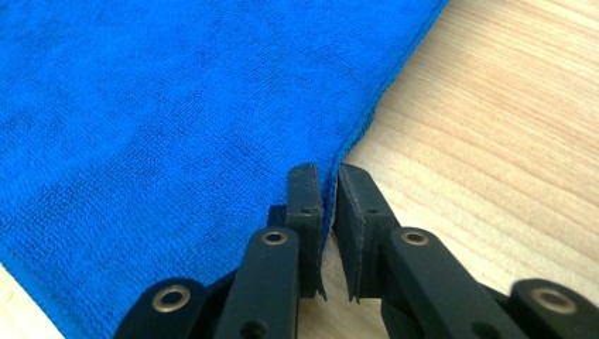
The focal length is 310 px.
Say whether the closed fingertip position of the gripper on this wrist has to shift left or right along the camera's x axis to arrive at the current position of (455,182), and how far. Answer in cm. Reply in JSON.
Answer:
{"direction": "right", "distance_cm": 5.1}

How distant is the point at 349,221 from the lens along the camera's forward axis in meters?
0.081

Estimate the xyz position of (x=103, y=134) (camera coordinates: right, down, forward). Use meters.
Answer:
(-0.082, -0.014, 0.129)

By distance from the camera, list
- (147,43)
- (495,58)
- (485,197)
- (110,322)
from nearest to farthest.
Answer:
(110,322), (485,197), (495,58), (147,43)

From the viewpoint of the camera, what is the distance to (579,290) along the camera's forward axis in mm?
100

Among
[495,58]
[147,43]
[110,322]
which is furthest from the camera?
[147,43]

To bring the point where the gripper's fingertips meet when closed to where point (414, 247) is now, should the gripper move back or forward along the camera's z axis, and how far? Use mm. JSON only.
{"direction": "back", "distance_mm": 48}

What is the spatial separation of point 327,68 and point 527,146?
0.278ft

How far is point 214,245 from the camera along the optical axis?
98 millimetres

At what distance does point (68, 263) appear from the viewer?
10.1 centimetres

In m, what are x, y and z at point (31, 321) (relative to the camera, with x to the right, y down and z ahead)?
(-0.084, 0.048, 0.096)

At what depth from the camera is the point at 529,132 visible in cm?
12.1

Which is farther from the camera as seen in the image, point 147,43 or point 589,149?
point 147,43

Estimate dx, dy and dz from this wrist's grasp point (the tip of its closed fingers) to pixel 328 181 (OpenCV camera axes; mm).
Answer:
(1, -2, -10)

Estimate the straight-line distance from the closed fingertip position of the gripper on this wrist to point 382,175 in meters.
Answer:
0.026

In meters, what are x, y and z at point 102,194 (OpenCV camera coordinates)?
(-0.073, 0.009, 0.114)

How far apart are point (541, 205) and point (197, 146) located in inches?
5.10

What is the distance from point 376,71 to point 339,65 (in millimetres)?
15

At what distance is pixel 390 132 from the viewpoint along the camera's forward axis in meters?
0.128

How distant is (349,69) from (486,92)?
60mm

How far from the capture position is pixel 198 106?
128 millimetres

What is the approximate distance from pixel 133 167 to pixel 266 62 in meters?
0.069

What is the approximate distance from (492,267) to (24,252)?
162 mm

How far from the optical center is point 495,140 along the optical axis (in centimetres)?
12.1

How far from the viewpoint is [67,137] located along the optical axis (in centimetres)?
13.2

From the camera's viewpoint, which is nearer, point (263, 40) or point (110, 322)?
point (110, 322)
